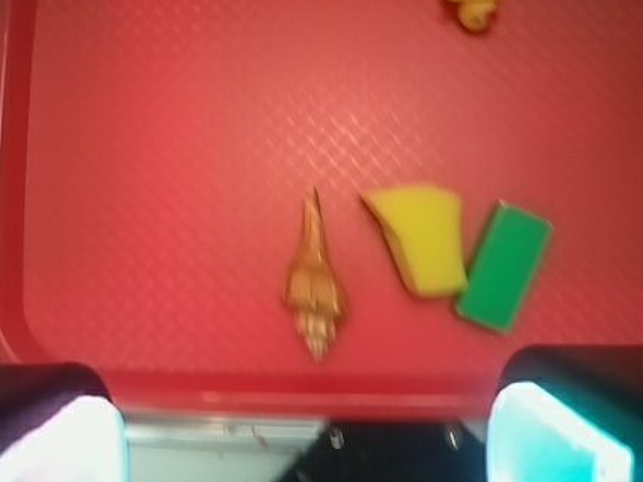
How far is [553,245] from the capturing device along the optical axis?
269 millimetres

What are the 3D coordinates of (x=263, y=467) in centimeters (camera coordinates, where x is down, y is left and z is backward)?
(12.6, 3.2, -27.7)

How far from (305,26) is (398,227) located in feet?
0.414

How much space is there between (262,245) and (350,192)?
5.6 cm

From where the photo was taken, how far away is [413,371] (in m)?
0.269

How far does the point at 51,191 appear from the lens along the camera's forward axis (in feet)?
0.903

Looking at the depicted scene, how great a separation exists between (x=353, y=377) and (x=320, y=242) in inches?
2.93

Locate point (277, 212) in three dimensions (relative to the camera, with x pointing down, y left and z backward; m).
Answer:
(-0.016, 0.024, -0.272)

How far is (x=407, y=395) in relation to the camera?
261 mm

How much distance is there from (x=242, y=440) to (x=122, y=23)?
25.0 cm

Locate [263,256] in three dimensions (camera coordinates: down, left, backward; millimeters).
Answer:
(8, 32, -272)

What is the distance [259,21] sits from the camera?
0.275 meters

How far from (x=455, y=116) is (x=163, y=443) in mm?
245

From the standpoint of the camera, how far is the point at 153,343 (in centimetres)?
27.3

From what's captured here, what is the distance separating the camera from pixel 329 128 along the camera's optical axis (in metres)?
0.273

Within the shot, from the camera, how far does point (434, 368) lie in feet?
0.883

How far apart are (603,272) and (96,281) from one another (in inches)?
10.95

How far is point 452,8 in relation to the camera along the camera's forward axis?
27.3cm
